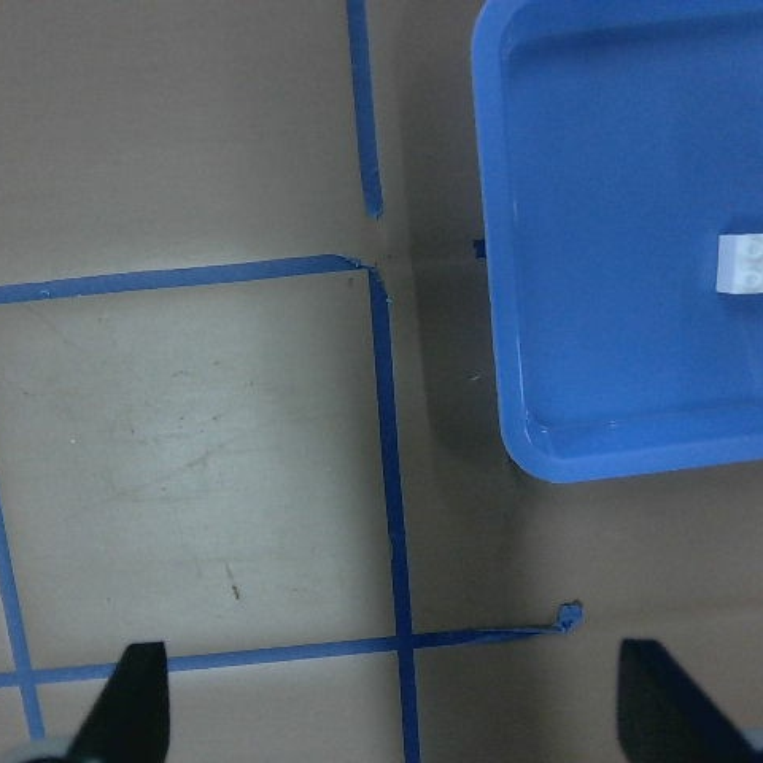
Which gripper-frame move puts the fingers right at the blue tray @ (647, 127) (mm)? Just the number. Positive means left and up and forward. -154, 169, 265
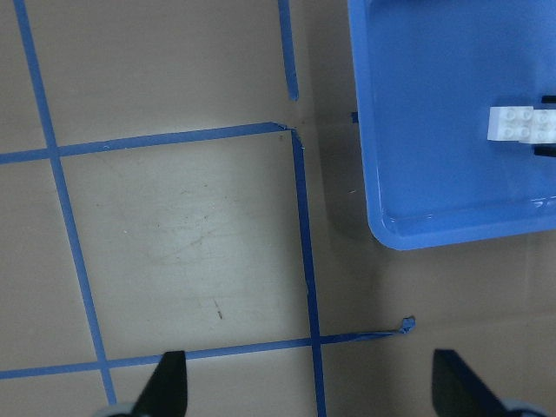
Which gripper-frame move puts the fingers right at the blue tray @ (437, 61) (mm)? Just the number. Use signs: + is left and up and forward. -136, 174, 249
